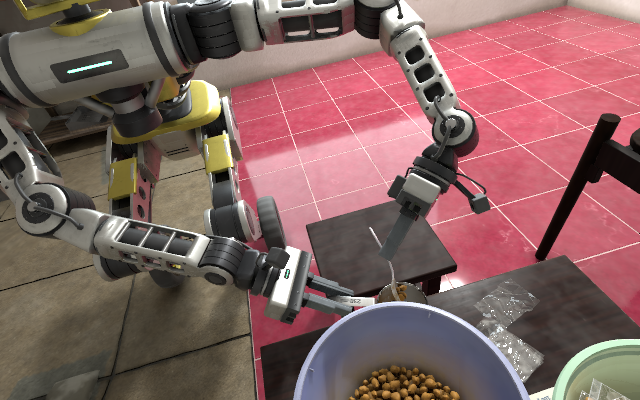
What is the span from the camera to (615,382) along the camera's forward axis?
440 mm

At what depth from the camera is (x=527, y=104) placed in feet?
5.592

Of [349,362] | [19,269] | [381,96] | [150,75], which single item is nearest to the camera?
[349,362]

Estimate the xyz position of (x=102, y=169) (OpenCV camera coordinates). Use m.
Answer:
(-1.165, -0.163, 1.883)

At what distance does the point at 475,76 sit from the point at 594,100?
592 millimetres

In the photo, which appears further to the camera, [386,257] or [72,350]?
[72,350]

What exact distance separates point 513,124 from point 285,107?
3.980 ft

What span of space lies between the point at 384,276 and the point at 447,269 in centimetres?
13.5

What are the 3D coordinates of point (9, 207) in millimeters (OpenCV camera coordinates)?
(-1539, 37, 1743)

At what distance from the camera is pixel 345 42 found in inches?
96.67

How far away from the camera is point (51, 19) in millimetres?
2003

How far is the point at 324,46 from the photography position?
2440 mm

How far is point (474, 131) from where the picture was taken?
0.502 metres

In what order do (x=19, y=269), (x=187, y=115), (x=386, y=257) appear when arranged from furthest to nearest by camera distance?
1. (x=19, y=269)
2. (x=187, y=115)
3. (x=386, y=257)

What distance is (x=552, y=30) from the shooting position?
7.670 feet

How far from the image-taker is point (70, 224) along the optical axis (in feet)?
1.784

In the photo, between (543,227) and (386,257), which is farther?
(543,227)

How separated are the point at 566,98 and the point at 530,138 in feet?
1.351

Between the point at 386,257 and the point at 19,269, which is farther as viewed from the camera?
the point at 19,269

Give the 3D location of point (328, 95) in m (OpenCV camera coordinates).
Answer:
(0.051, -0.633, 2.130)

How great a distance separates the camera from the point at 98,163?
1941mm

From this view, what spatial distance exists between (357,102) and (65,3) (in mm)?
1574

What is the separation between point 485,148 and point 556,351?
1131 millimetres
